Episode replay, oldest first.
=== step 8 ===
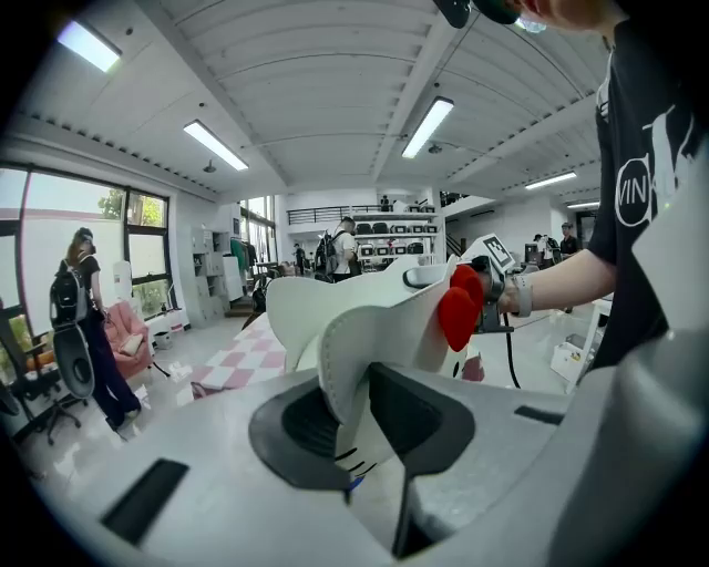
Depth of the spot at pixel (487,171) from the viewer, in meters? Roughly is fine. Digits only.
2.9
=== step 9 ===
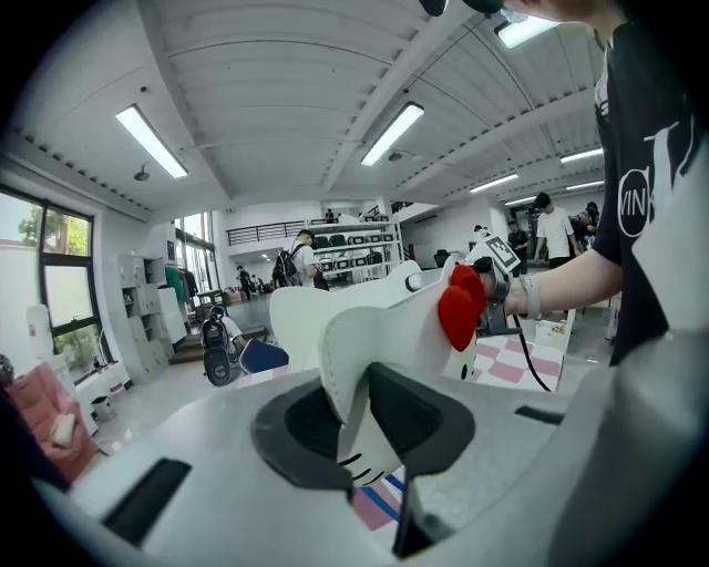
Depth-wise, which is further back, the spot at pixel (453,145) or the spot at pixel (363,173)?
spot at pixel (363,173)
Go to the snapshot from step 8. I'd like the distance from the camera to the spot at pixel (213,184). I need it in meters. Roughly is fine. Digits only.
2.8
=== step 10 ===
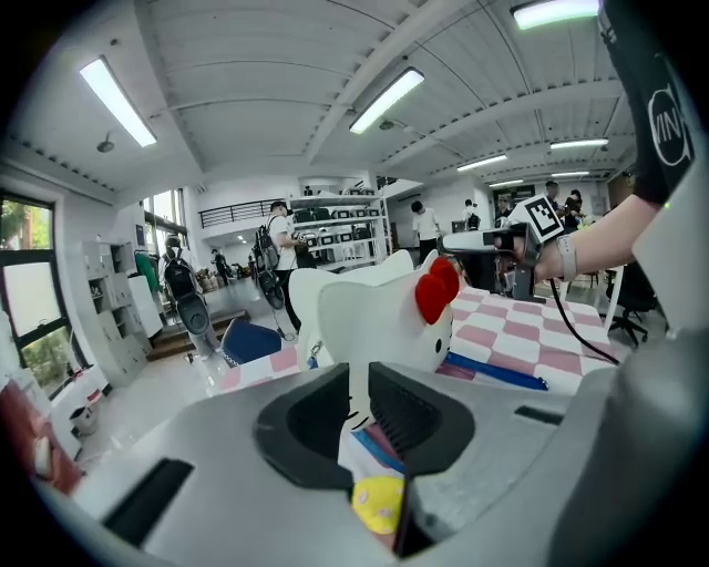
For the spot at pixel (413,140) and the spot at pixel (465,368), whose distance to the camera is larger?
spot at pixel (413,140)
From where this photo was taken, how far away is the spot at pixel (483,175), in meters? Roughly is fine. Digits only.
4.7
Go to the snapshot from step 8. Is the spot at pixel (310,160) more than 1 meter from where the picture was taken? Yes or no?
yes
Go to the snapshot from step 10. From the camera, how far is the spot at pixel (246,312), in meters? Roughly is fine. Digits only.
2.8
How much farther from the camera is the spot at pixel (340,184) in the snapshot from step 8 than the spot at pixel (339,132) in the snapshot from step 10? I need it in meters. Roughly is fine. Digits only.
1.3
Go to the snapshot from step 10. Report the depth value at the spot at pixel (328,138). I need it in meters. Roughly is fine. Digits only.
2.5
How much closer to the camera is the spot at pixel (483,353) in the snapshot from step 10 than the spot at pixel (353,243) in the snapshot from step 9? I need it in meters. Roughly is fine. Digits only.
3.1
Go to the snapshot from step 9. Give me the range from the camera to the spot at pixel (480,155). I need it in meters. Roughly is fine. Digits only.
2.5
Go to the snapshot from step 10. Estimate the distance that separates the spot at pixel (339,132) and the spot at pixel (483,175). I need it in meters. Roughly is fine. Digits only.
5.8
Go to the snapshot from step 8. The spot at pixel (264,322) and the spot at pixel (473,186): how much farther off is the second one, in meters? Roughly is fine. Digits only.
3.0
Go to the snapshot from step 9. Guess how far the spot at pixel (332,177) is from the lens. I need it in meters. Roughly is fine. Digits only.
2.9
